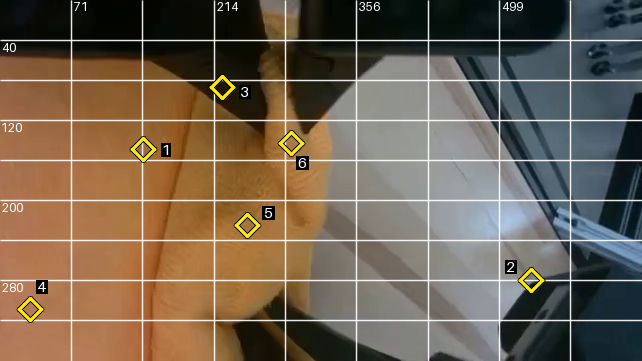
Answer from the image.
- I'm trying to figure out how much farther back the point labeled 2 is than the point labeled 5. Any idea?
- 0.179 m
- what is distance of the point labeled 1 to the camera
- 0.110 m
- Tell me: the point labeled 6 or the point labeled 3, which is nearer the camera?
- The point labeled 3
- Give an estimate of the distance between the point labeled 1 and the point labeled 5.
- 0.045 m
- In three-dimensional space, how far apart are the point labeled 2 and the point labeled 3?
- 0.310 m
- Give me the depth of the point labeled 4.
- 0.095 m
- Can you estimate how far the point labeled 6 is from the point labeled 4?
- 0.091 m
